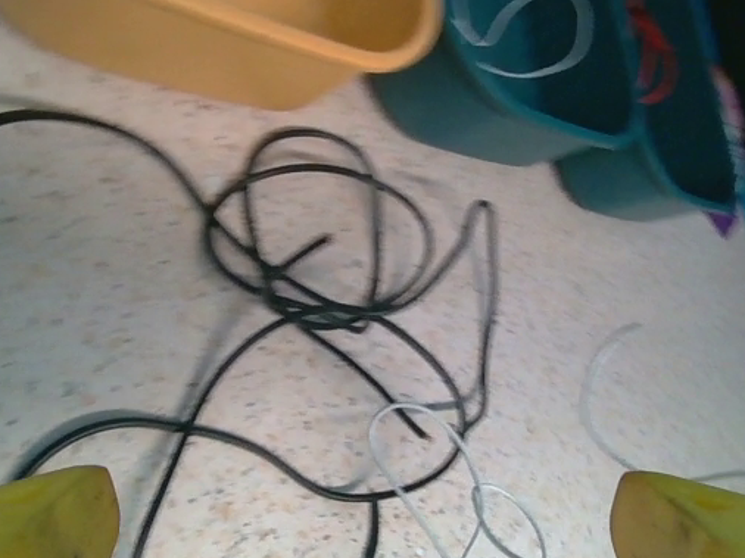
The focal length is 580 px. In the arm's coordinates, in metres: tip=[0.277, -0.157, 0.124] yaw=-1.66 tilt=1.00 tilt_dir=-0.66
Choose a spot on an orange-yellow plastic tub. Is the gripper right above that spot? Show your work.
Orange-yellow plastic tub: pixel (261, 22)
Spot straight below the gripper: (128, 485)
Error right in the picture ~ -0.001 m
Error up in the picture ~ 0.127 m
Picture right, in the arm's axes = (cos(yaw), sin(yaw)) = (cos(-1.66), sin(-1.66)) = (-0.089, -0.996)
Picture up, in the arm's axes = (-sin(yaw), cos(yaw)) = (0.996, -0.089)
Move = error right * picture right + error up * picture up = -0.001 * (-0.089, -0.996) + 0.127 * (0.996, -0.089) = (0.127, -0.010) m
Target = tip + move = (0.277, -0.157) + (0.127, -0.010) = (0.404, -0.167) m
Length of the move = sqrt(0.127**2 + (-0.010)**2) = 0.127 m
Lined up (within 0.02 m)? 0.127 >= 0.02, so no
